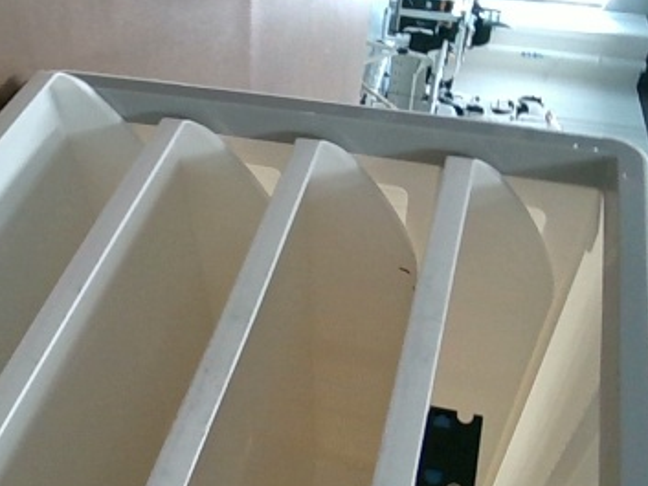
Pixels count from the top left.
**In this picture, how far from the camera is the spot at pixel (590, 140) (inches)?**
12.5 in.

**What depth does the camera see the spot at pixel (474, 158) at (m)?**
0.321 m.

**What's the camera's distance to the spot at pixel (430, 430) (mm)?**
276 mm.

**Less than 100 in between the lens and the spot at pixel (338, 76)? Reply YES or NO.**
YES.

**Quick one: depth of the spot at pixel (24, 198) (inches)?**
12.9 in.

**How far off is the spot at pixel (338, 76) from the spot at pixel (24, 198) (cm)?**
98.3 cm.

